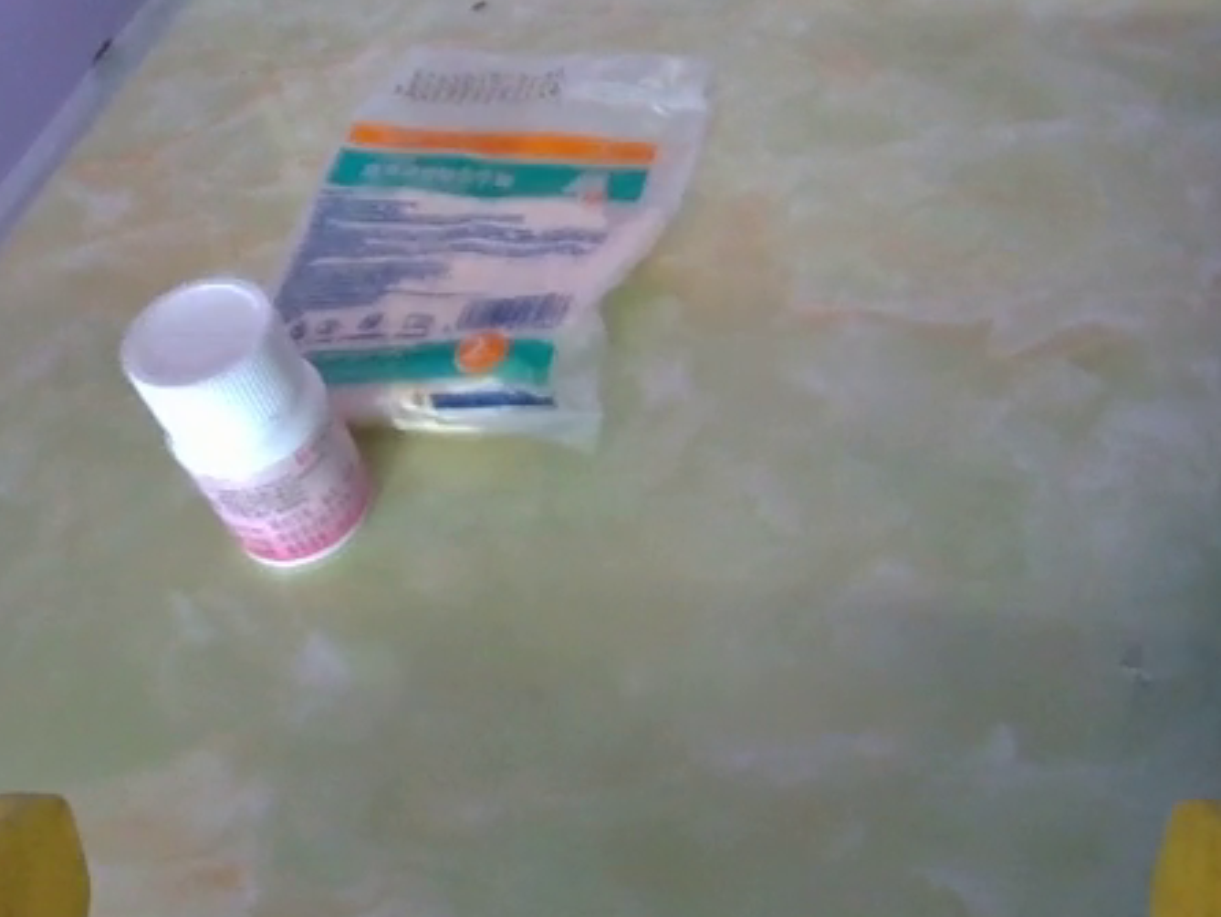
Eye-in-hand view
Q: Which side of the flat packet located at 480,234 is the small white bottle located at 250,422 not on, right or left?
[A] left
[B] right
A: [B] right
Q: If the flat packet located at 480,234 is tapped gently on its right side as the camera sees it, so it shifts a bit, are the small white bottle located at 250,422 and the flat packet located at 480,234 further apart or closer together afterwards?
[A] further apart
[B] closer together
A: [B] closer together
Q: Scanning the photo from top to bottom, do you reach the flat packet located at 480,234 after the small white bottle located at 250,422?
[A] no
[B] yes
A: [A] no
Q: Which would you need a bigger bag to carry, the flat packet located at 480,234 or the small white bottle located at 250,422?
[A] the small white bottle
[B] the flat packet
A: [B] the flat packet
